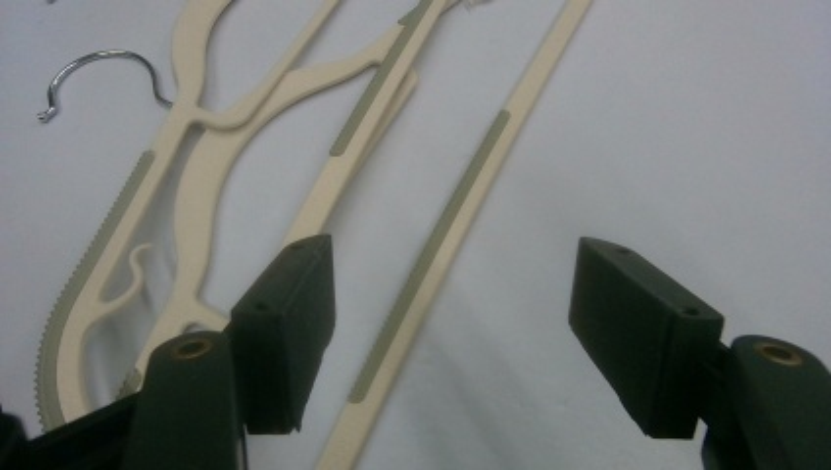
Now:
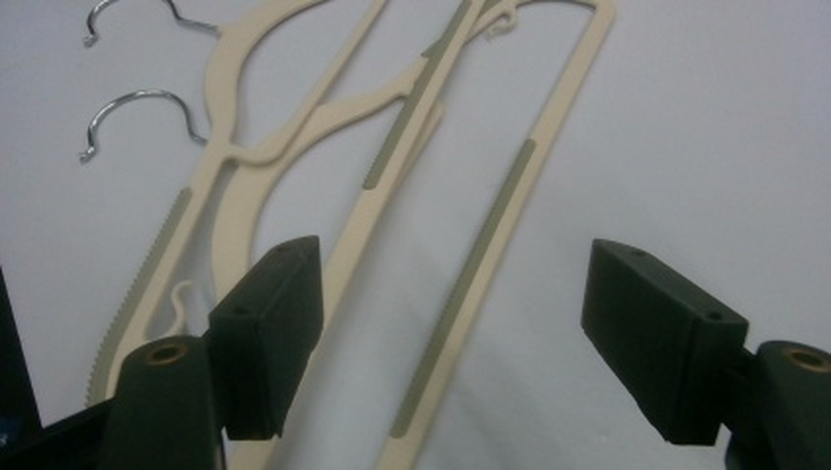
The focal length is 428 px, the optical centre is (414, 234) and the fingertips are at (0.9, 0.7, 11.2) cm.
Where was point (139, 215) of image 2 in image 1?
[100, 178]
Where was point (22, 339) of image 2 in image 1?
out of view
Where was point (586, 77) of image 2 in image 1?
[566, 49]
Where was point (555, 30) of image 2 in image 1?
[537, 2]
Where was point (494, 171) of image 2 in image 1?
[467, 141]
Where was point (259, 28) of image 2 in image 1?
out of view
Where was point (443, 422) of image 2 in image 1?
[403, 387]
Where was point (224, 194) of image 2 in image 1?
[188, 158]
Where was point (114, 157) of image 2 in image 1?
[75, 118]
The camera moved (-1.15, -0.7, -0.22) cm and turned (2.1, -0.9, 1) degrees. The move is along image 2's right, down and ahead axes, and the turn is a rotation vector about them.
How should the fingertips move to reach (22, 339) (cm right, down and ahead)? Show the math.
Match in image 1: out of view, so can't triangulate
Depth by eye ≈ 16.1 cm
Right of the camera ≈ -14.9 cm
Down from the camera ≈ 4.0 cm
Offset = (right, down, depth) − fingertips = (-14.9, 4.0, 16.1) − (0.9, 0.7, 11.2) = (-15.8, 3.3, 4.9) cm
Between the fingers? no
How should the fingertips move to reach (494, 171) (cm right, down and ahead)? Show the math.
Match in image 1: (467, 141)
Lens distortion: small
Corrected for the turn = (467, 141) rotated by (-2.1, 0.9, -1) degrees = (472, 156)
Shift in x = 472 − 494 = -22 px
Pixels from centre = 472 − 414 = 58 px
Depth = (focal length × move right − pixels from centre × move ahead) / shift = (428 × (-1.15) − 58 × (-0.22)) / (-22) = (-492.2 − (-12.76)) / (-22) = -479.44 / (-22) = 21.8 cm
Right of the camera = (x − centre x) × depth / focal length = (494 − 414) × 21.8 / 428 = 4.1 cm
Down from the camera = (y − centre y) × depth / focal length = (171 − 234) × 21.8 / 428 = -3.2 cm
Offset = (right, down, depth) − fingertips = (4.1, -3.2, 21.8) − (0.9, 0.7, 11.2) = (3.2, -3.9, 10.6) cm
Between the fingers? no
